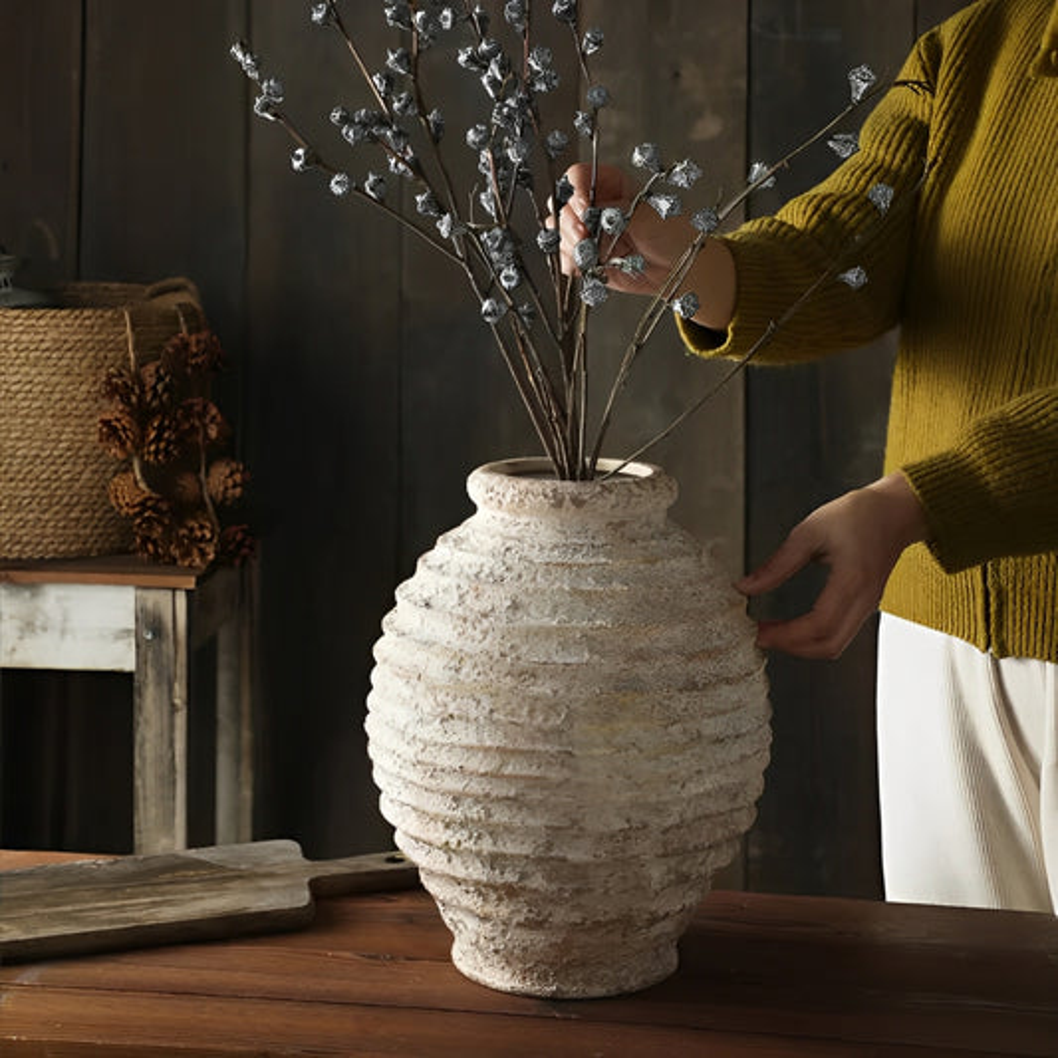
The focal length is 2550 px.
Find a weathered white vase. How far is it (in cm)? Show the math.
Location: (566, 729)
Edges: (566, 483), (566, 995)
Apparent size = 995 - 483 = 512 px
Physical size ≈ 35.3 cm
Depth = focal length * physical size / apparent size = 2550 * 35.3 / 512 = 175.8 cm
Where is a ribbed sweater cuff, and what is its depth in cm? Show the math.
Location: (953, 509)
Edges: (939, 453), (967, 568)
Apparent size = sqrt((967 - 939)^2 + (568 - 453)^2) = 118 px
Physical size ≈ 9.3 cm
Depth = focal length * physical size / apparent size = 2550 * 9.3 / 118 = 201.0 cm
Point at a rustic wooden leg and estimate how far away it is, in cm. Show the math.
Location: (235, 719)
Edges: (233, 840), (241, 570)
Apparent size = sqrt((241 - 233)^2 + (840 - 570)^2) = 270 px
Physical size ≈ 33.0 cm
Depth = focal length * physical size / apparent size = 2550 * 33.0 / 270 = 311.7 cm
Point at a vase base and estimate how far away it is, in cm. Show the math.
Location: (566, 971)
Edges: (459, 971), (673, 971)
Apparent size = 673 - 459 = 214 px
Physical size ≈ 15.3 cm
Depth = focal length * physical size / apparent size = 2550 * 15.3 / 214 = 182.3 cm
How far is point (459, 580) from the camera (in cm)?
177.4
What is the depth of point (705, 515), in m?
3.058
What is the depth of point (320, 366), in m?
3.107
